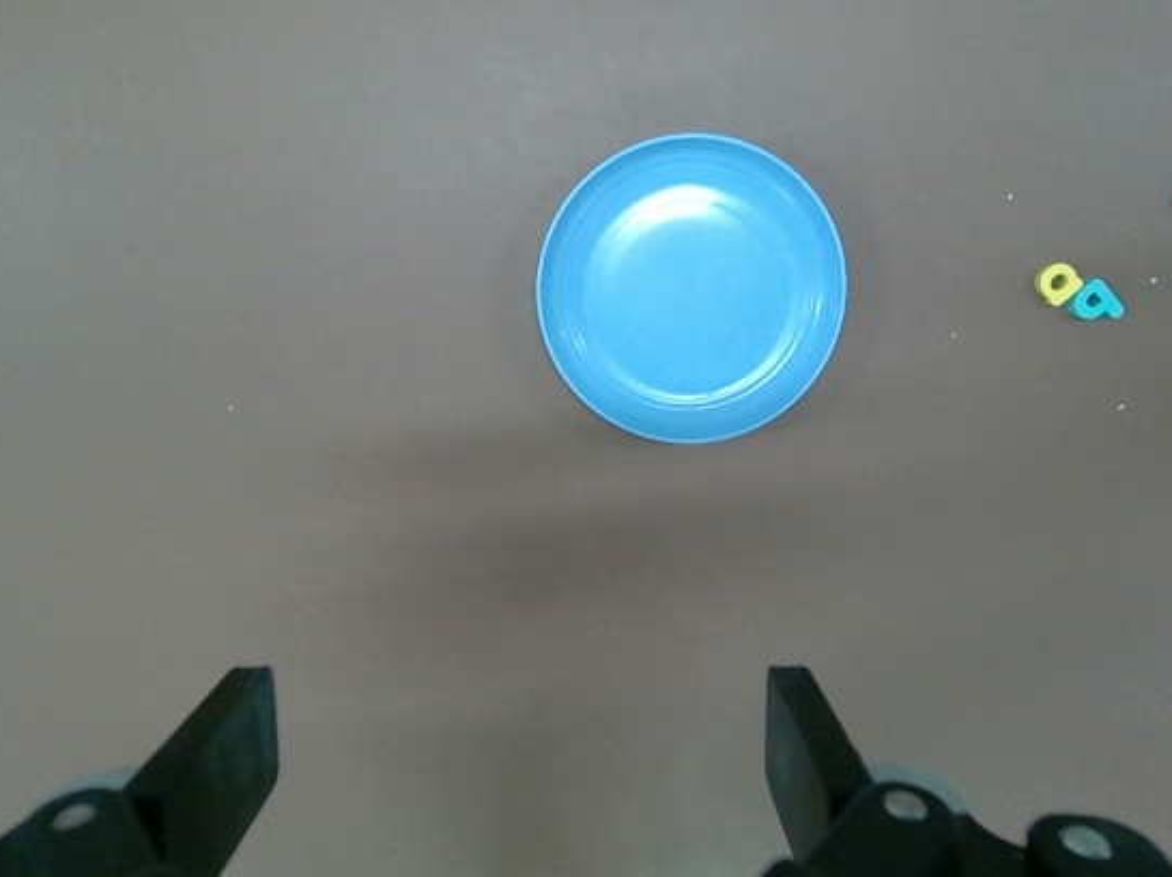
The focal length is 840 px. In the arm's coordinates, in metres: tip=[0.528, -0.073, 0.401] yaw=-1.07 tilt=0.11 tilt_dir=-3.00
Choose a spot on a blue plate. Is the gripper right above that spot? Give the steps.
Blue plate: pixel (691, 280)
Spot straight below the gripper: (583, 352)
Gap right in the picture ~ 0.072 m
Gap up in the picture ~ 0.044 m
Picture right, in the arm's axes = (cos(yaw), sin(yaw)) = (cos(-1.07), sin(-1.07)) = (0.480, -0.877)
Picture up, in the arm's axes = (-sin(yaw), cos(yaw)) = (0.877, 0.480)
Move = gap right * picture right + gap up * picture up = 0.072 * (0.480, -0.877) + 0.044 * (0.877, 0.480) = (0.073, -0.042) m
Target = tip + move = (0.528, -0.073) + (0.073, -0.042) = (0.601, -0.115) m
Distance to move = sqrt(0.073**2 + (-0.042)**2) = 0.084 m
Lined up (within 0.02 m)? 0.084 >= 0.02, so no
